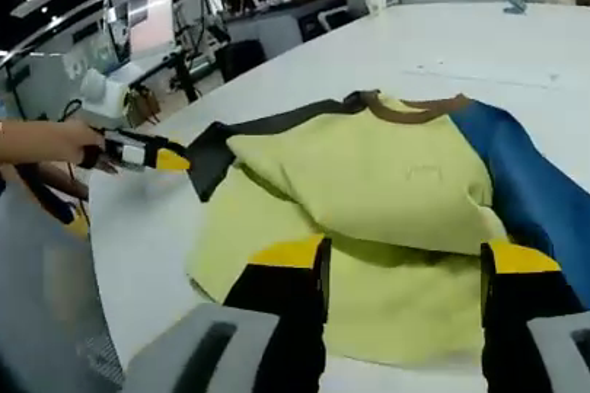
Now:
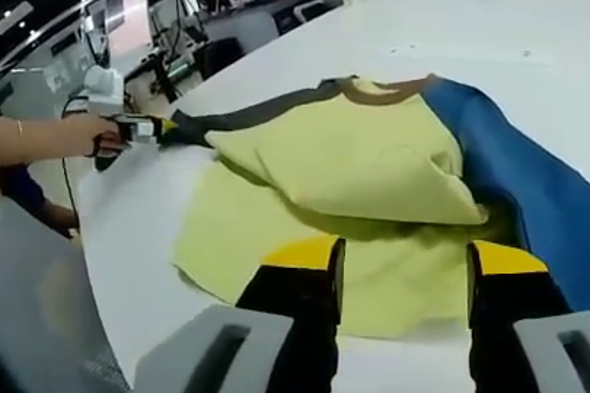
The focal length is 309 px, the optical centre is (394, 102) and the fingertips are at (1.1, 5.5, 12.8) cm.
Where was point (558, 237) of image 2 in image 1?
[582, 271]
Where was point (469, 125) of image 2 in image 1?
[498, 150]
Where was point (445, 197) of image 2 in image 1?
[472, 224]
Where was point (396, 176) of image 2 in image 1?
[422, 200]
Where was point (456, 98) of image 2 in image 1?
[485, 121]
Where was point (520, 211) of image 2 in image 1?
[549, 243]
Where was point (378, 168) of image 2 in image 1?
[407, 194]
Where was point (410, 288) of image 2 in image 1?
[434, 317]
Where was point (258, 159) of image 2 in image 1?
[281, 170]
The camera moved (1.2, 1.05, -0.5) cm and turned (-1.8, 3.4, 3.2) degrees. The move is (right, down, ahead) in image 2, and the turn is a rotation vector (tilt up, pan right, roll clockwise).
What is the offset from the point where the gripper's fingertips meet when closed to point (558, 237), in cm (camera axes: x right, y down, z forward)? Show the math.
Same point in image 1: (582, 271)
Lens distortion: too large to triangulate
Estimated depth: about 17.2 cm
Right of the camera: about 11.0 cm
Down from the camera: about 9.2 cm
From the fingertips = (right, down, depth) - fingertips = (11.0, 9.2, 17.2) - (1.1, 5.5, 12.8) = (9.9, 3.7, 4.4) cm
Between the fingers? no
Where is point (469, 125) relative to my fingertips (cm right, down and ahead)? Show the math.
Same point in image 1: (498, 150)
Lens distortion: too large to triangulate
Estimated depth: about 29.3 cm
Right of the camera: about 7.3 cm
Down from the camera: about 2.3 cm
From the fingertips = (right, down, depth) - fingertips = (7.3, 2.3, 29.3) - (1.1, 5.5, 12.8) = (6.2, -3.2, 16.5) cm
Between the fingers? no
